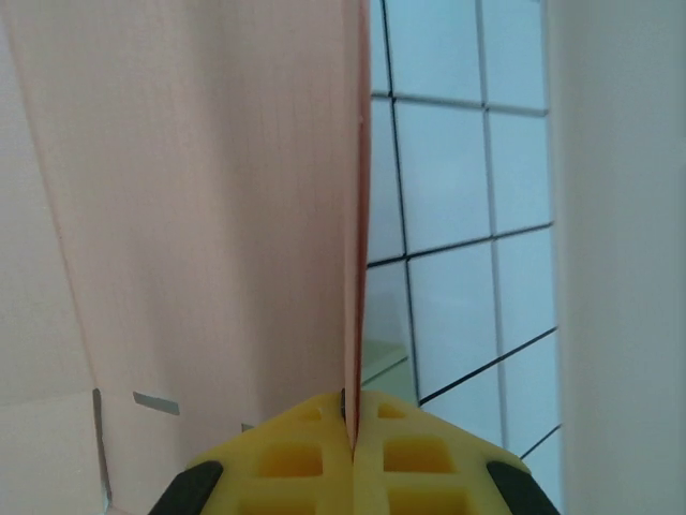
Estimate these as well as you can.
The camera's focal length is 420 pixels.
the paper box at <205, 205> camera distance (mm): 155
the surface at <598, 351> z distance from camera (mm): 411
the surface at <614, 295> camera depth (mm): 394
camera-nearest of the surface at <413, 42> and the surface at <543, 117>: surface at <413, 42>
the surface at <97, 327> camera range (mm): 186
